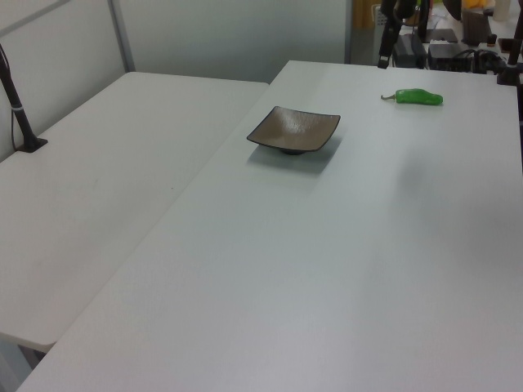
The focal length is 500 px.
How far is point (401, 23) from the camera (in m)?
1.133
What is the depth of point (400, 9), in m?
1.069
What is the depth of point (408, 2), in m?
1.057
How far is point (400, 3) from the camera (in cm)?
106.1
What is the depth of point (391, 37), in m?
1.091
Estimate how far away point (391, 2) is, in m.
1.066
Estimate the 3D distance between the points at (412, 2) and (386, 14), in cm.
5.9
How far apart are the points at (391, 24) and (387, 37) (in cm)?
3.5
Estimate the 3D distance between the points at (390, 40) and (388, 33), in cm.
1.7
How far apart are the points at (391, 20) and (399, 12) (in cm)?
2.3
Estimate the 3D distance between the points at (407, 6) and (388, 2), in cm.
4.1
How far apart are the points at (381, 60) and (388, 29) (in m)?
0.079
